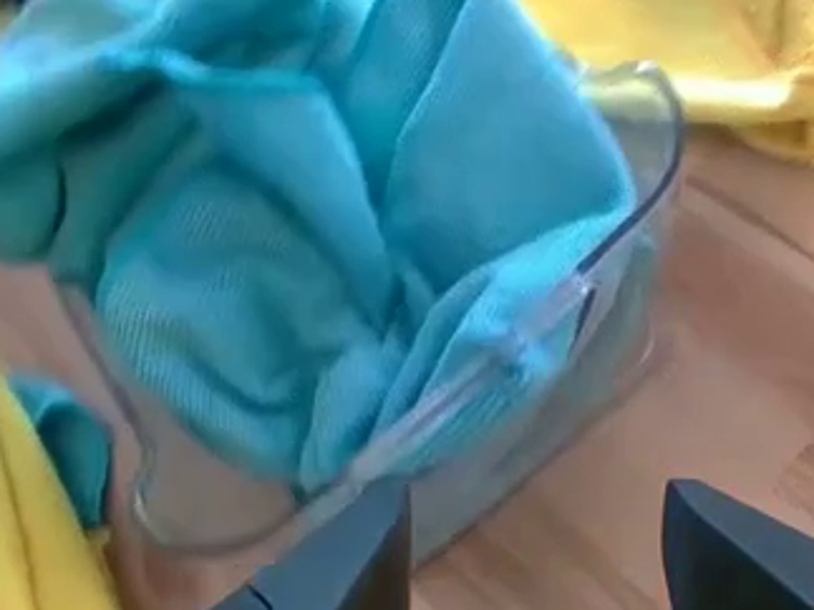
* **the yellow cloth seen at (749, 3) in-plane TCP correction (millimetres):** right 96, then up 79
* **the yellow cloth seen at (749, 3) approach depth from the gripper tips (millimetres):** 244
